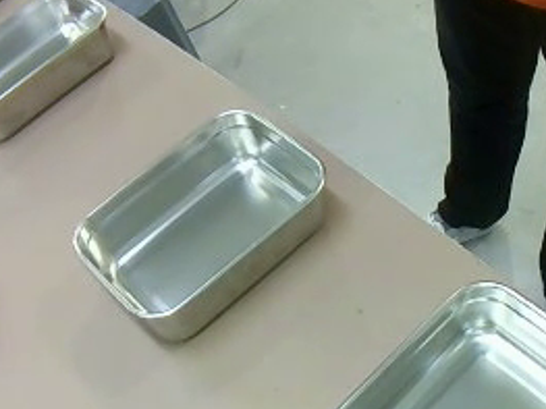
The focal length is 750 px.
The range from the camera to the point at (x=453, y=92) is 130 cm.
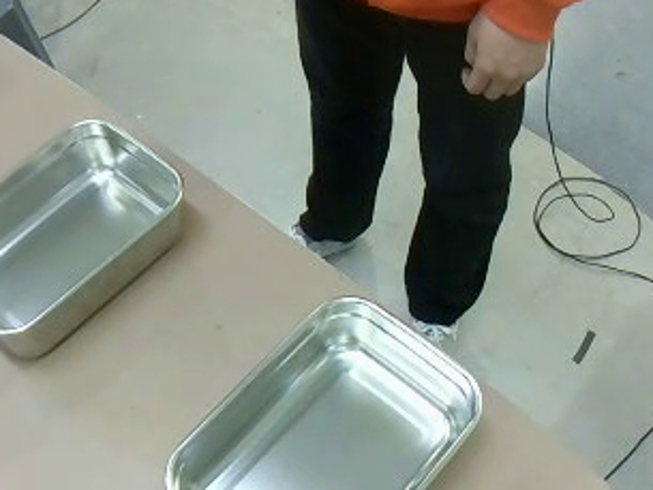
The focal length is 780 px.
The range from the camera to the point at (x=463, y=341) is 160 cm.
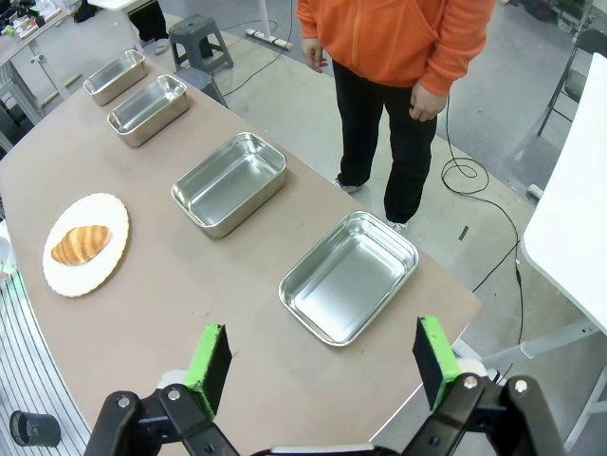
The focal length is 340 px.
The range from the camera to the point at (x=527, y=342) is 83 cm.
